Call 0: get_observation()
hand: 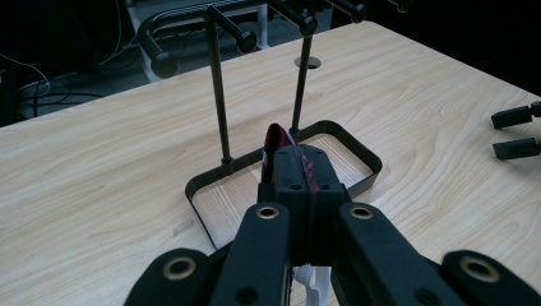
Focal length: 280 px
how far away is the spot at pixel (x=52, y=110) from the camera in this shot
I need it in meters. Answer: 1.38 m
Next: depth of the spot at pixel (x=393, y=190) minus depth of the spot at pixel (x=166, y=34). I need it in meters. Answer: -1.60 m
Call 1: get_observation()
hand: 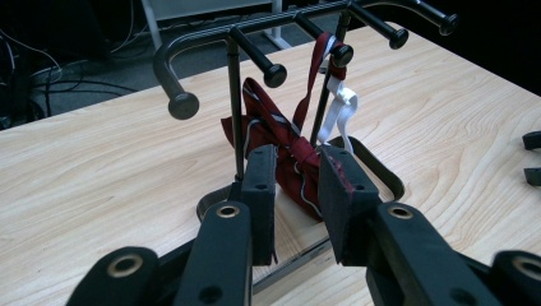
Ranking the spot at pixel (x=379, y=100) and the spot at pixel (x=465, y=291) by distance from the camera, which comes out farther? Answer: The spot at pixel (x=379, y=100)
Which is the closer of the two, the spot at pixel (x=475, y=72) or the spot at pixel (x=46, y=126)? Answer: The spot at pixel (x=46, y=126)
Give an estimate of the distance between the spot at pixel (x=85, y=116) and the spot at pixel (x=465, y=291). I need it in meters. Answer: 0.45 m
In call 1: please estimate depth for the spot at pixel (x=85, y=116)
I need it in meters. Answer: 0.38 m
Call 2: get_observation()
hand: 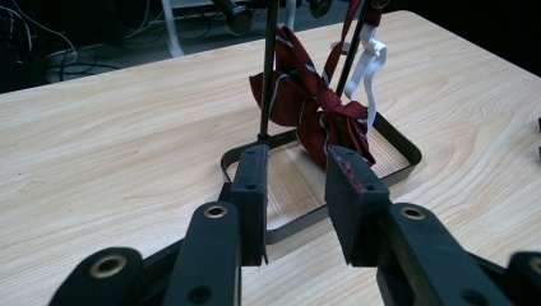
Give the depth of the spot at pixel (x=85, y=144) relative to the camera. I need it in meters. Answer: 0.31 m
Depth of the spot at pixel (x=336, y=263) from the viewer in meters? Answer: 0.24 m
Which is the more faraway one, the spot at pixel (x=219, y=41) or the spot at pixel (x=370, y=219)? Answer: The spot at pixel (x=219, y=41)
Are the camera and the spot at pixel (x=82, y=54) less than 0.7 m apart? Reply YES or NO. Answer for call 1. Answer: NO
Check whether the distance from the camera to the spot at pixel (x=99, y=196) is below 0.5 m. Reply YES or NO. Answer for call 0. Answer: YES
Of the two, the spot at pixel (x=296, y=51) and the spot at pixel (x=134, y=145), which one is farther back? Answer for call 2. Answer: The spot at pixel (x=134, y=145)
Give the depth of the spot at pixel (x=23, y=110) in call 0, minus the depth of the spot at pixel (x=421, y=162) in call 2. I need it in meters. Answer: 1.05 m
